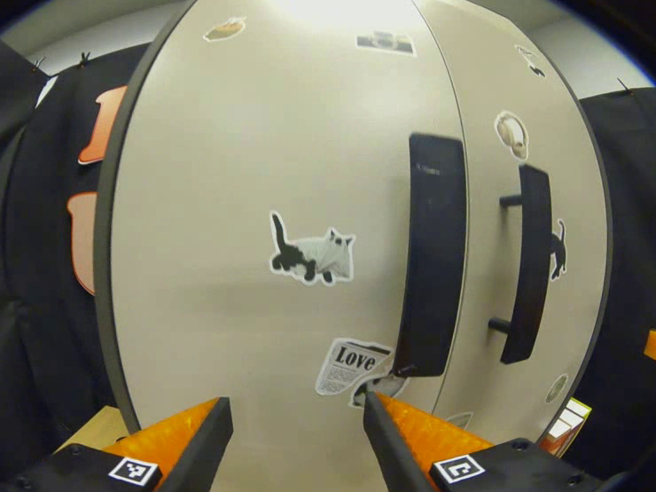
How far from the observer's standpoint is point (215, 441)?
0.308ft

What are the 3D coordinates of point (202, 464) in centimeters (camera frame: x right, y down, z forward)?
(-4.6, 9.5, 7.0)

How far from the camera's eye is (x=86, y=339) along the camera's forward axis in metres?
0.589

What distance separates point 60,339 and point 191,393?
0.833m

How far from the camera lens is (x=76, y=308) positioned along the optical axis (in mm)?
581

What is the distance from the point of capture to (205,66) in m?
0.192

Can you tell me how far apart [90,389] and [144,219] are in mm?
962

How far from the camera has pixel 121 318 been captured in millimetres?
185

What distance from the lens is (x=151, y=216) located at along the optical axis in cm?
19.0

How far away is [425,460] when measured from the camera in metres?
0.068

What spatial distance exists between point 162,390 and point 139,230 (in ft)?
0.537

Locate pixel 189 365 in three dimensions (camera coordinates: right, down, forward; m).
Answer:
(-0.114, 0.112, 0.195)

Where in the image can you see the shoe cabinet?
(351, 29)

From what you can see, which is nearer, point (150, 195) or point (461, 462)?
point (461, 462)

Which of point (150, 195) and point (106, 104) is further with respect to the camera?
point (106, 104)

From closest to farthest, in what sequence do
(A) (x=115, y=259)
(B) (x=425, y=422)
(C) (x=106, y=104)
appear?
(B) (x=425, y=422), (A) (x=115, y=259), (C) (x=106, y=104)

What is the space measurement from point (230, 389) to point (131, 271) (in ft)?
0.461

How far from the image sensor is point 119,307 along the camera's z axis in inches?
7.29
